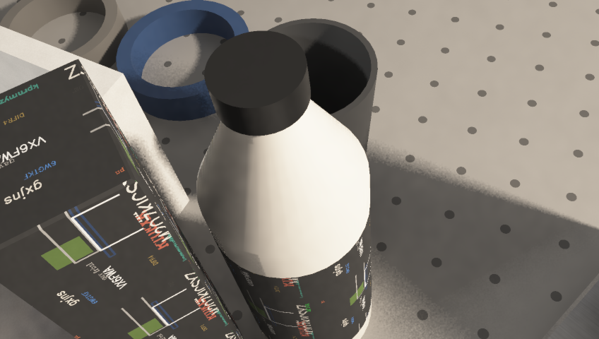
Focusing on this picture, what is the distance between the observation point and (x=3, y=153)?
5.62 inches

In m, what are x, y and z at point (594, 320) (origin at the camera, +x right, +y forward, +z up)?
(0.150, 0.300, -0.076)

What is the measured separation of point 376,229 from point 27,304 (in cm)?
19.2

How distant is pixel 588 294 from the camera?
12.09 inches

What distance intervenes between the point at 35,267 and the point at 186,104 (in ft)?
0.888

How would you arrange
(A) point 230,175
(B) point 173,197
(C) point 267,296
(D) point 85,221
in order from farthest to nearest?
1. (B) point 173,197
2. (C) point 267,296
3. (A) point 230,175
4. (D) point 85,221

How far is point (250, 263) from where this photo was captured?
8.41 inches

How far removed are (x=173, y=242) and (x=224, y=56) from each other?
56 mm

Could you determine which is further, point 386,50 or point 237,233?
point 386,50

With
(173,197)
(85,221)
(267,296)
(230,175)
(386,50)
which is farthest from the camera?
(386,50)

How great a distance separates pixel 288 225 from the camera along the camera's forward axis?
0.643 feet

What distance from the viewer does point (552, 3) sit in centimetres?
44.0

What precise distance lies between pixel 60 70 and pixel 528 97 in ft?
1.058

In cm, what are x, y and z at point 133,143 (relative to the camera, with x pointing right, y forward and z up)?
(-8.6, 30.5, 1.3)

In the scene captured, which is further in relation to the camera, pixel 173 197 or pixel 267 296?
pixel 173 197

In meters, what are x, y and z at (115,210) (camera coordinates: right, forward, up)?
(-0.043, 0.139, -0.010)

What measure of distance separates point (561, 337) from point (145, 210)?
0.240 meters

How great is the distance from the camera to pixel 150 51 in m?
0.452

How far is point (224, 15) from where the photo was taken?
43.5cm

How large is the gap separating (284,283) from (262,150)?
0.209ft

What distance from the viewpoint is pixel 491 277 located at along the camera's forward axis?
33.0cm

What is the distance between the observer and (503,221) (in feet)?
1.141

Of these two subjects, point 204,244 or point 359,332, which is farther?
point 204,244
